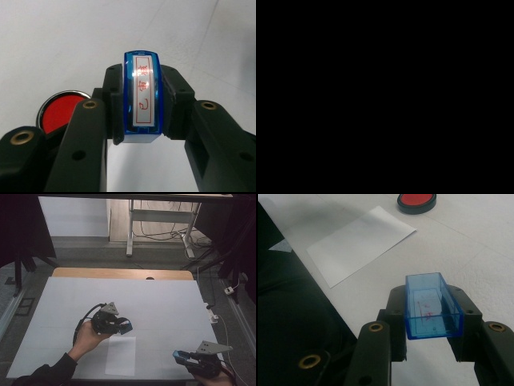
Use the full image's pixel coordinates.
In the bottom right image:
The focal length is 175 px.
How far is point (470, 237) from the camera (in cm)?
24.7
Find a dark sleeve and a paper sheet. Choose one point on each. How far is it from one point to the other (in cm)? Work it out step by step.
Dark sleeve: pixel (276, 314), depth: about 22.8 cm
Paper sheet: pixel (360, 243), depth: about 27.4 cm
Difference across the image: about 14.4 cm
Depth difference = 27.4 - 22.8 = 4.6 cm
Distance = sqrt(difference across the image^2 + depth difference^2) = sqrt(14.4^2 + 4.6^2) = 15.1 cm
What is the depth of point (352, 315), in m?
0.206
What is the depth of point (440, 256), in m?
0.236
